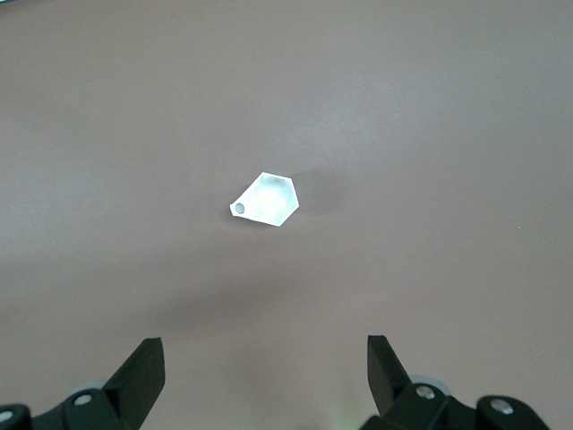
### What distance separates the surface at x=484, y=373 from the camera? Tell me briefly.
From the viewpoint of this photo, the surface at x=484, y=373 is 26.5 inches away.

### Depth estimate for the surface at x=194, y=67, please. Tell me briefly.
The depth of the surface at x=194, y=67 is 24.2 inches.

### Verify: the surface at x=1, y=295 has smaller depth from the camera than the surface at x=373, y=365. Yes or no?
no

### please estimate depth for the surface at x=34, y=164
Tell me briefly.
The distance between the lens and the surface at x=34, y=164 is 25.4 inches.

